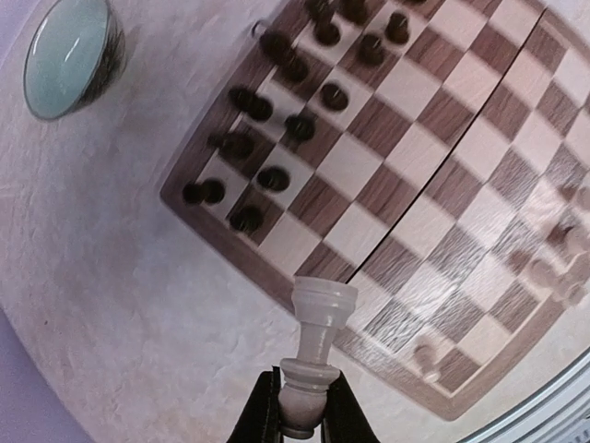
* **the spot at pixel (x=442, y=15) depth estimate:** 0.165 meters
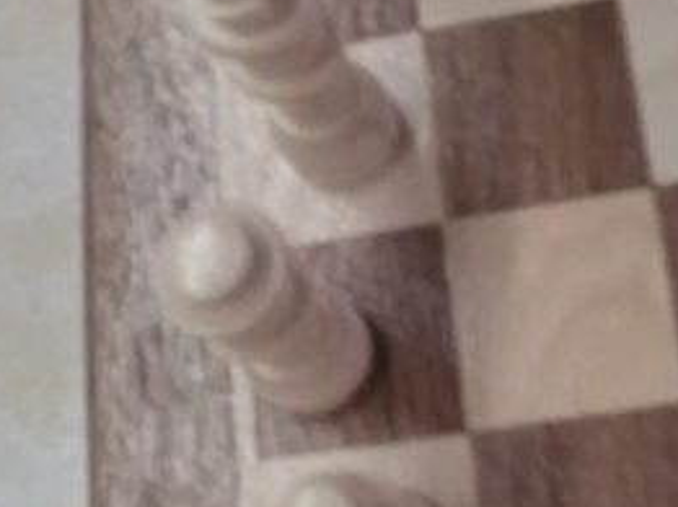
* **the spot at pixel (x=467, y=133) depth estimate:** 0.189 meters
